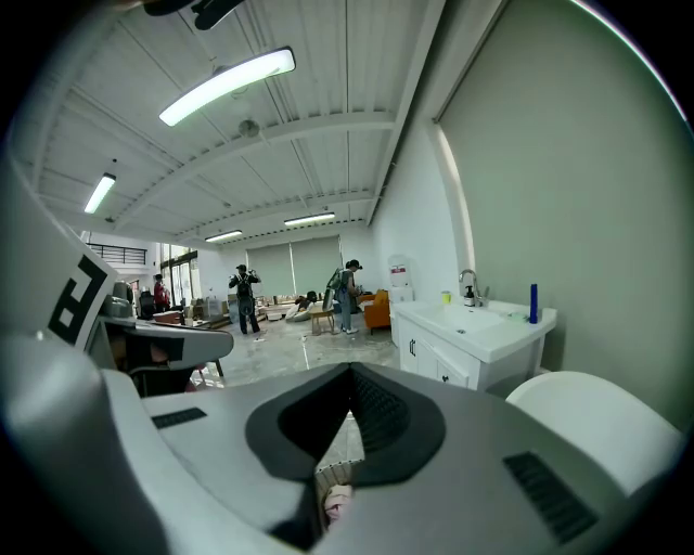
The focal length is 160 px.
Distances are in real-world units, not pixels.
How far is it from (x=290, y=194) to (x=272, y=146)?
1.359 metres

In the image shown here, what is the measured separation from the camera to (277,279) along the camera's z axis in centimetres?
458.1

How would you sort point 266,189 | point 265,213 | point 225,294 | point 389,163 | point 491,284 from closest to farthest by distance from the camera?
point 491,284 → point 389,163 → point 266,189 → point 265,213 → point 225,294

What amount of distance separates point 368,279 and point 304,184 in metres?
2.945

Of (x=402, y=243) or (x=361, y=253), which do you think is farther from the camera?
(x=361, y=253)

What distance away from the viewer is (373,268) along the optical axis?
4667mm

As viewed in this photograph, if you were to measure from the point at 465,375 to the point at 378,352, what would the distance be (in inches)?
71.45

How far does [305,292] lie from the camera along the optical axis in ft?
15.346

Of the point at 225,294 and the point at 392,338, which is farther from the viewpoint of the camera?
the point at 225,294

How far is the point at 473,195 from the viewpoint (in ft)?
3.434

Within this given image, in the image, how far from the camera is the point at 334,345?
2672 millimetres

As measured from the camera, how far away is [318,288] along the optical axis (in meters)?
4.692

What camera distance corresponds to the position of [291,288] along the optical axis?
4.638m

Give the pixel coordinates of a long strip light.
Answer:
(228, 84)

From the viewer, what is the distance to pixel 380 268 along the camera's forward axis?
174.96 inches

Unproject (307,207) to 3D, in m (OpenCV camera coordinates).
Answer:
(-0.905, -1.639, 3.309)

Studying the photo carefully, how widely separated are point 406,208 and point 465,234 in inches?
45.04

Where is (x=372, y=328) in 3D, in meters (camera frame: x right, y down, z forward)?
(0.451, 0.891, 3.121)
